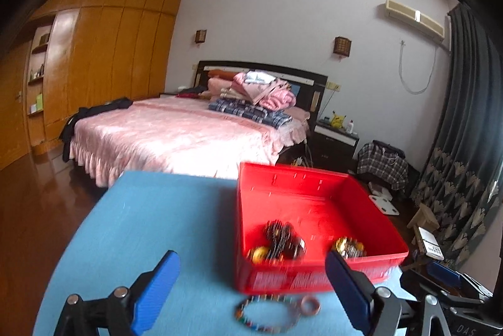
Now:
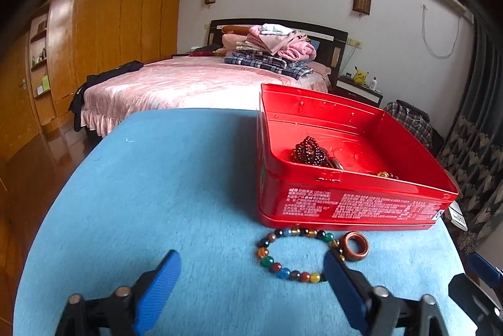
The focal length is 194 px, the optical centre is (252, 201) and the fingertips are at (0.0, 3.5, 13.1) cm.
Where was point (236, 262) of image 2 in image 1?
[219, 321]
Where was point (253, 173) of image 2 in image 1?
[232, 244]
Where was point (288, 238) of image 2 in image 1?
[258, 302]
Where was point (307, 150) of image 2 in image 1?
[274, 231]
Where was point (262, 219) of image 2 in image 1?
[238, 289]
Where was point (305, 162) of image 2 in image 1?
[272, 243]
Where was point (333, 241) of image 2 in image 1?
[292, 303]
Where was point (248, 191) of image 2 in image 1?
[227, 264]
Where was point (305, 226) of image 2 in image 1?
[271, 293]
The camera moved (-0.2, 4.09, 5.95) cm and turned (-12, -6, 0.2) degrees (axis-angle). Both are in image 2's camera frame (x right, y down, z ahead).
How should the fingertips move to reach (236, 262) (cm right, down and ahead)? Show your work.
Match in image 1: (219, 321)
Lens distortion: too large to triangulate
Estimated depth ~ 13.9 cm
Right of the camera ~ -1.2 cm
Down from the camera ~ 4.6 cm
From the fingertips = (right, down, depth) - fingertips = (-1.2, 4.6, 13.9) - (0.0, 3.5, 13.1) = (-1.2, 1.1, 0.8) cm
Would the fingertips close on that exact spot? maybe
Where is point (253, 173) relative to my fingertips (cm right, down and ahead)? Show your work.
Match in image 1: (232, 244)
Lens distortion: too large to triangulate
Estimated depth ~ 21.2 cm
Right of the camera = (x - centre x) * depth / focal length = (253 - 252) * 21.2 / 194 = 0.1 cm
Down from the camera = (y - centre y) * depth / focal length = (173 - 201) * 21.2 / 194 = -3.1 cm
From the fingertips = (right, down, depth) - fingertips = (0.1, -3.1, 21.2) - (0.0, 3.5, 13.1) = (0.1, -6.6, 8.1) cm
Would the fingertips close on that exact spot? no
